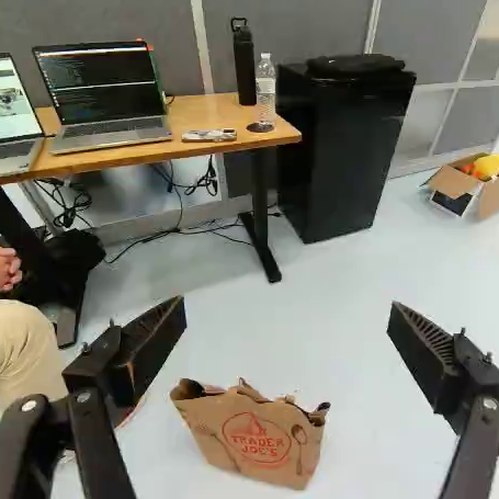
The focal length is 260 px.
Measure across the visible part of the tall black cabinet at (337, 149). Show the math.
Real size ~ 57.5 cm
Opposite edges: (279, 149), (395, 149)
Size in the image = 395 - 279 = 116 px
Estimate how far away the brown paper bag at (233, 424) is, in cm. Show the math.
Real size ~ 35.9 cm
Opposite edges: (175, 407), (320, 450)
Size in the image = sqrt((320 - 175)**2 + (450 - 407)**2) = 151 px
Distance = focal length * real size / size in the image = 260 * 35.9 / 151 = 61.8 cm
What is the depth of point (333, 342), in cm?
105.7
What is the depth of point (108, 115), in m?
0.723
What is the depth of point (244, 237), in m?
1.523
